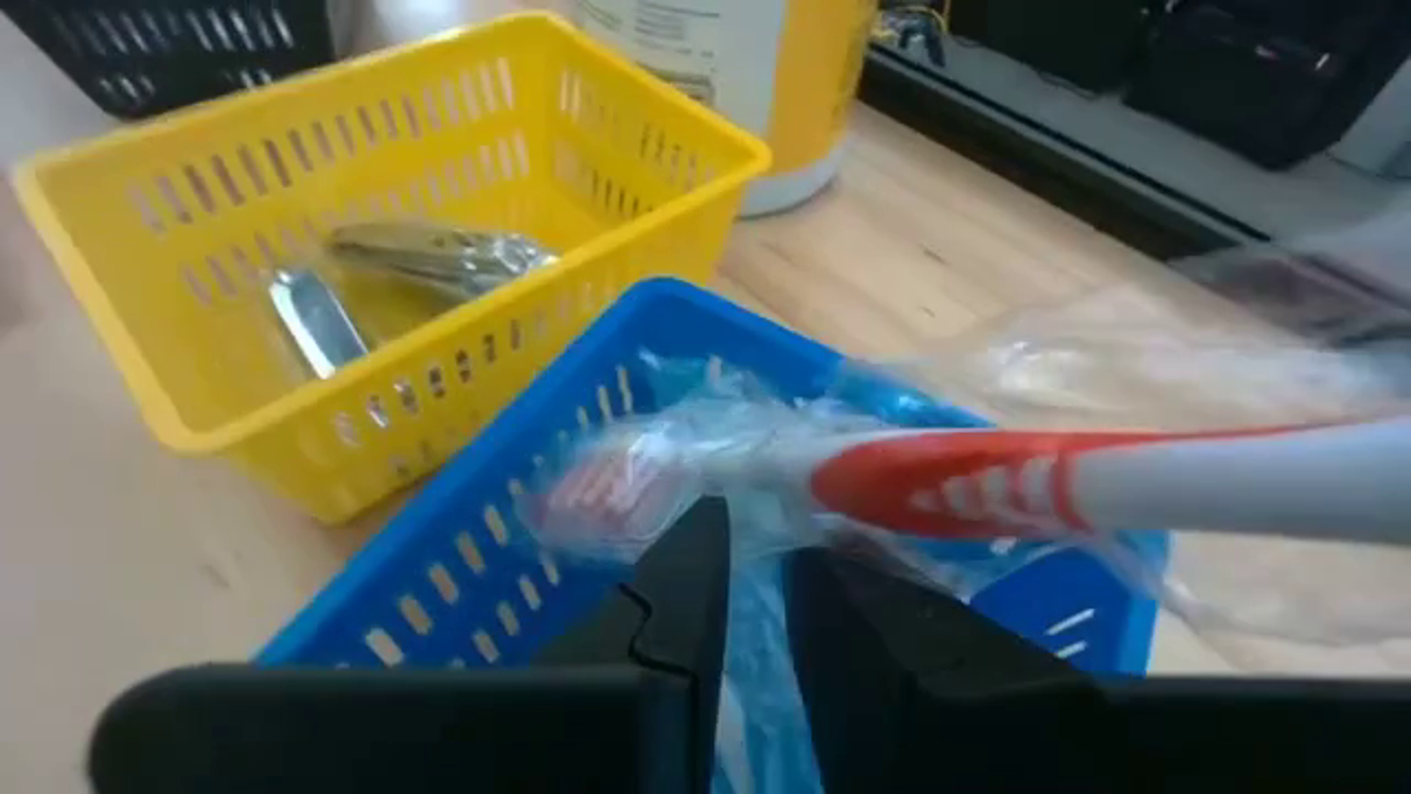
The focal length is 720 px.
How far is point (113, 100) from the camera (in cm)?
26.9
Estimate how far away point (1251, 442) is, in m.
0.06
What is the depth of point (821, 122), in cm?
25.2
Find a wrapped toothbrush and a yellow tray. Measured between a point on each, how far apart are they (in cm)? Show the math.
Wrapped toothbrush: at (1037, 477), depth: about 6.8 cm
Yellow tray: at (199, 210), depth: about 19.7 cm
Difference in the image plane: about 18.2 cm
Depth difference = 19.7 - 6.8 = 12.9 cm
Distance = sqrt(difference in the image plane^2 + depth difference^2) = sqrt(18.2^2 + 12.9^2) = 22.3 cm
